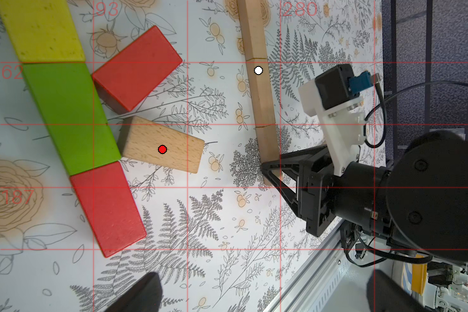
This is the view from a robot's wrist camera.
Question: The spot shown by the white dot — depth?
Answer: 0.253 m

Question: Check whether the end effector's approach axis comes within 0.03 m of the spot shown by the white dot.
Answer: No

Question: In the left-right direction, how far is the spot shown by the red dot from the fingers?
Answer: 0.077 m to the left

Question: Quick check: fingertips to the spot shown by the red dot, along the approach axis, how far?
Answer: 0.090 m

